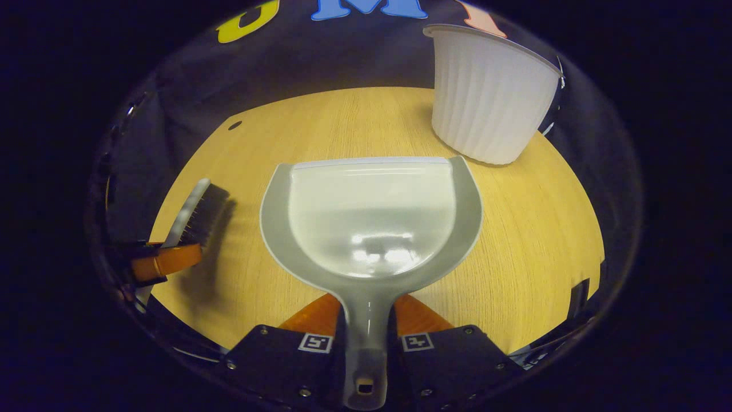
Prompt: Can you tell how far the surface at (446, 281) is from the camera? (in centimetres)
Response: 15.5 centimetres, roughly.

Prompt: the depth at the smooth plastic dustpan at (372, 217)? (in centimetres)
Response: About 17.1 centimetres.

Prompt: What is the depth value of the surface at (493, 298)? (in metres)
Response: I'd say 0.136 metres.

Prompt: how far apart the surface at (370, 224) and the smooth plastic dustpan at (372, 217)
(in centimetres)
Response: Around 0.8 centimetres.

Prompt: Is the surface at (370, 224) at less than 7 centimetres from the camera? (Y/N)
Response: N

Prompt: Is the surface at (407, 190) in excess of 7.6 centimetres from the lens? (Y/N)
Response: Y

